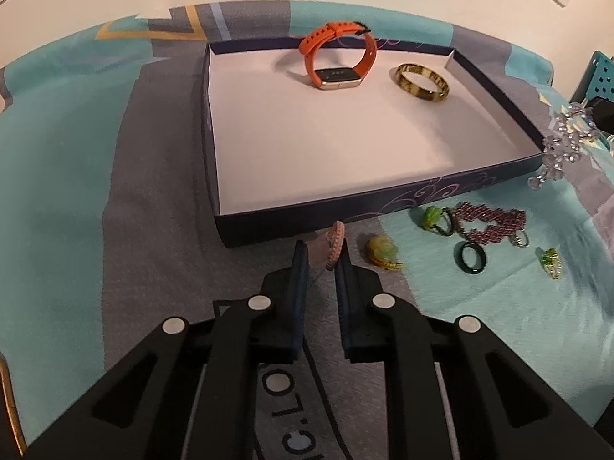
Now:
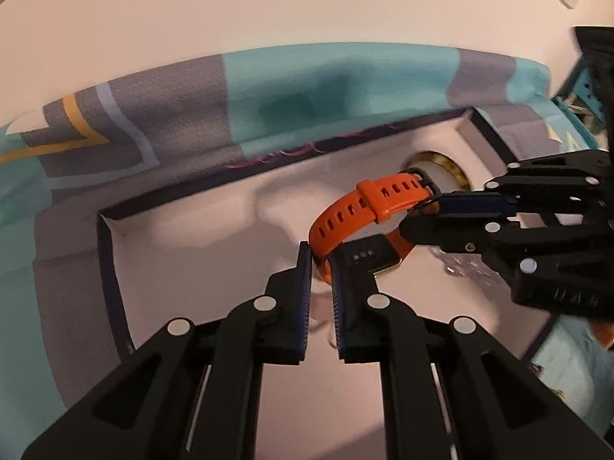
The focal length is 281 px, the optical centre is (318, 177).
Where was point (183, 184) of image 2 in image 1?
[262, 40]
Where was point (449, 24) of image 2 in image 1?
[443, 4]
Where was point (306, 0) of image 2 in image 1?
out of view
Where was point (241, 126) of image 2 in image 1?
hidden
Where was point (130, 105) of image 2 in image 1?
[230, 16]
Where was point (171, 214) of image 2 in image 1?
[250, 59]
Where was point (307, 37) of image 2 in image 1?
out of view
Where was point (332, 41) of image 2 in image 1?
[357, 4]
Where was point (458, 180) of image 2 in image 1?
[439, 83]
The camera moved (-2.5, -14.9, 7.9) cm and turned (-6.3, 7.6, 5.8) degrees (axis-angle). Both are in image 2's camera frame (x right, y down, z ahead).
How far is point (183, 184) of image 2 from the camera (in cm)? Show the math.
In image 1: (262, 40)
Lens distortion: too large to triangulate
Estimated depth ≈ 13.5 cm
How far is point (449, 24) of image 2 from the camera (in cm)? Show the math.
In image 1: (443, 4)
Lens distortion: too large to triangulate
Estimated depth ≈ 24.7 cm
